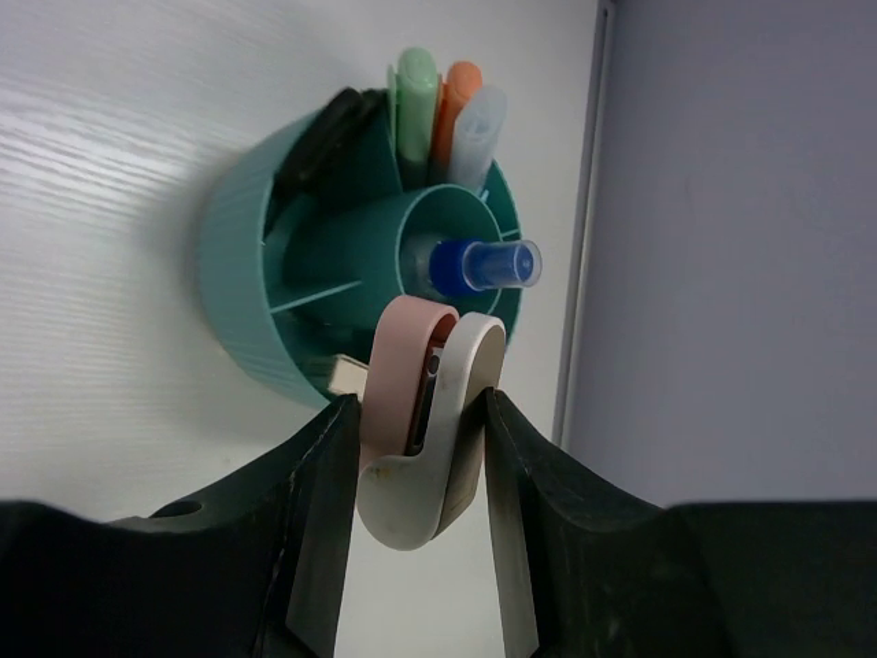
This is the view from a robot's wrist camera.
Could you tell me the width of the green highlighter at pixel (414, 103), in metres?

I'd estimate 0.015 metres.

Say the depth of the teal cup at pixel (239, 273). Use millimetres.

Roughly 205 millimetres.

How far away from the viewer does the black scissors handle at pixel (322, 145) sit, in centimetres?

That's 20.0 centimetres.

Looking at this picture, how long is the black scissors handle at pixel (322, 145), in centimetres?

Roughly 5.5 centimetres.

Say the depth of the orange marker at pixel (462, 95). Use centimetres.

20.7 centimetres or so.

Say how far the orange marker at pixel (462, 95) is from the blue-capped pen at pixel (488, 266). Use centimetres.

Close to 6.8 centimetres.

